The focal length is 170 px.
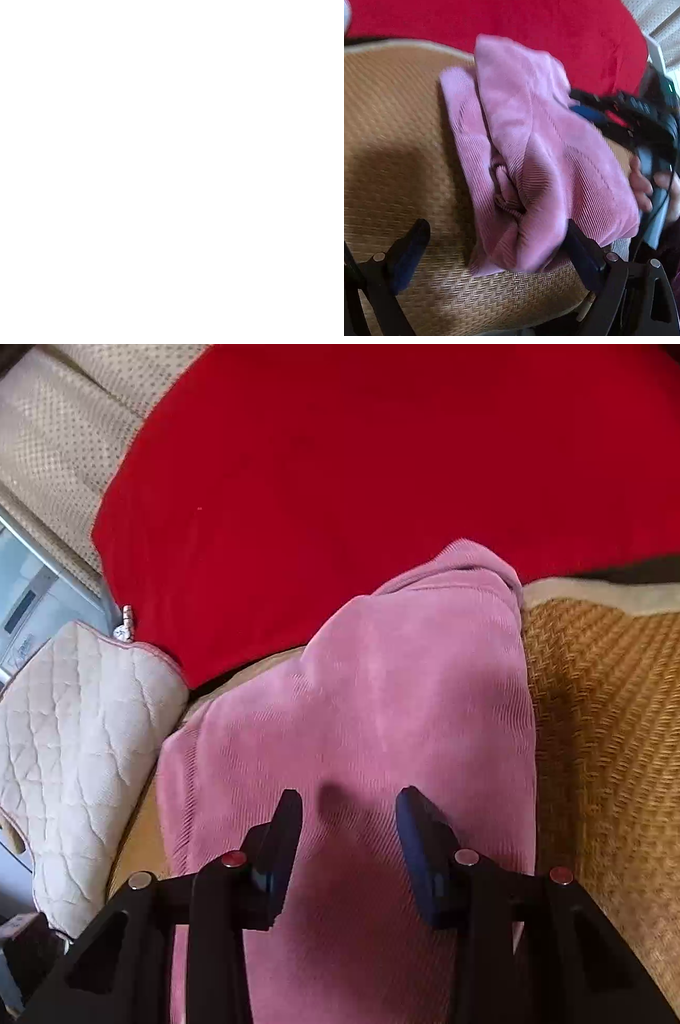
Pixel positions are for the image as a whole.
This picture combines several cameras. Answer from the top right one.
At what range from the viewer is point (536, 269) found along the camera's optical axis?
8.6cm

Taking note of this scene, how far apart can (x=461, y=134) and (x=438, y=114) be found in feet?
0.196

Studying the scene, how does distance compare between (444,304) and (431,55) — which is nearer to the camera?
(444,304)

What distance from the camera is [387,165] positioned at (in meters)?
0.114

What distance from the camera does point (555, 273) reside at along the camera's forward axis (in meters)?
0.155

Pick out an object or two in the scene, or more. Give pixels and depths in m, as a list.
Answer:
- pink ribbed garment (522, 147): 0.121 m
- woven straw mat (366, 136): 0.112 m

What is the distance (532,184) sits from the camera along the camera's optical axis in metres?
0.104

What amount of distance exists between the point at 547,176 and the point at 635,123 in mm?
199

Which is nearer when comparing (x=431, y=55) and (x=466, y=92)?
(x=466, y=92)

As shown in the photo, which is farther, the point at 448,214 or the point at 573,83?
the point at 573,83

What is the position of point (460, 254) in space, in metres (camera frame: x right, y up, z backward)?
(-0.038, -0.066, -0.118)

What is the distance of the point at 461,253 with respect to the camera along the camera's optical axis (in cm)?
11.8

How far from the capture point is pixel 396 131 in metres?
0.130

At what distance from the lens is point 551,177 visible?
0.334ft

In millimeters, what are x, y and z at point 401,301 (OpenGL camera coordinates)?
(-75, -95, -76)

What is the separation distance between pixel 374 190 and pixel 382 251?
0.046m

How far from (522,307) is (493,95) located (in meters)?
0.190

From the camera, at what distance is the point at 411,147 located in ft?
0.435
